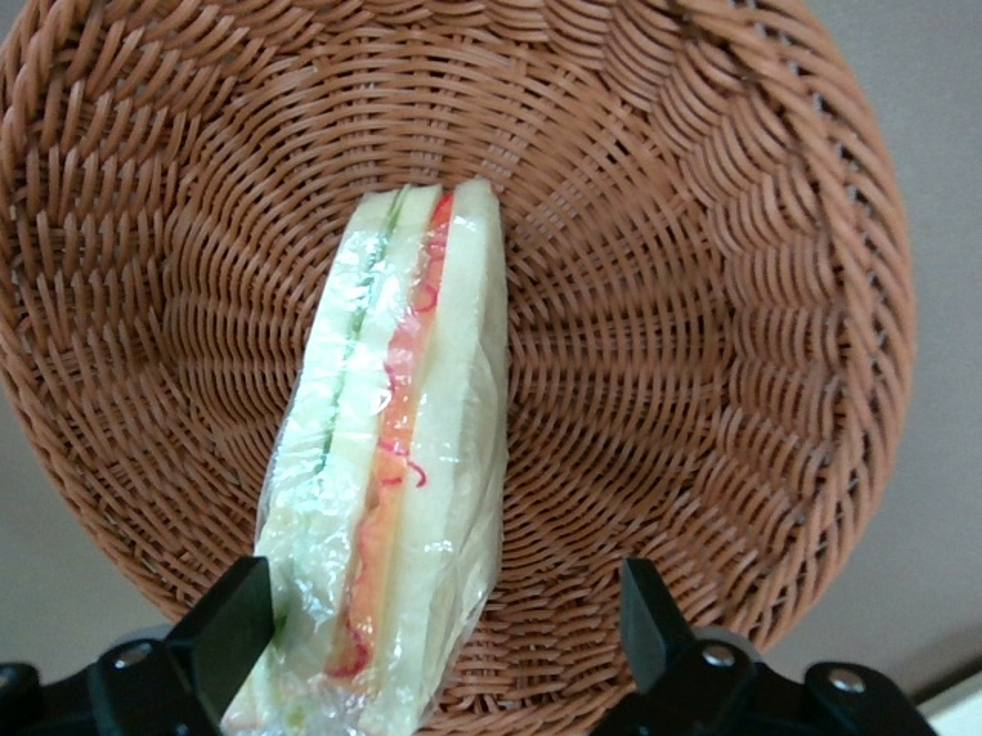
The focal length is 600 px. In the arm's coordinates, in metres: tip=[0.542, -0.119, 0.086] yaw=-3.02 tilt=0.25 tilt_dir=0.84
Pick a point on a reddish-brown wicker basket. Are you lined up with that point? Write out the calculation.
Reddish-brown wicker basket: at (691, 307)
Where the gripper would land: (451, 566)
Error right in the picture ~ 0.067 m
Error up in the picture ~ 0.058 m
Picture right, in the arm's axes = (cos(yaw), sin(yaw)) = (cos(-3.02), sin(-3.02)) = (-0.993, -0.121)
Picture up, in the arm's axes = (-sin(yaw), cos(yaw)) = (0.121, -0.993)
Move = error right * picture right + error up * picture up = 0.067 * (-0.993, -0.121) + 0.058 * (0.121, -0.993) = (-0.060, -0.066) m
Goal = tip + move = (0.542, -0.119) + (-0.060, -0.066) = (0.482, -0.185) m
Length of the move = sqrt((-0.060)**2 + (-0.066)**2) = 0.089 m
Lined up (within 0.02 m)? 0.089 >= 0.02, so no
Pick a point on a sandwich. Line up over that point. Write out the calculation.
Sandwich: at (399, 491)
Where the gripper would land: (451, 566)
Error right in the picture ~ -0.009 m
Error up in the picture ~ 0.029 m
Picture right, in the arm's axes = (cos(yaw), sin(yaw)) = (cos(-3.02), sin(-3.02)) = (-0.993, -0.121)
Picture up, in the arm's axes = (-sin(yaw), cos(yaw)) = (0.121, -0.993)
Move = error right * picture right + error up * picture up = -0.009 * (-0.993, -0.121) + 0.029 * (0.121, -0.993) = (0.012, -0.028) m
Goal = tip + move = (0.542, -0.119) + (0.012, -0.028) = (0.554, -0.147) m
Length of the move = sqrt(0.012**2 + (-0.028)**2) = 0.030 m
Already lined up (within 0.02 m)? 0.030 >= 0.02, so no
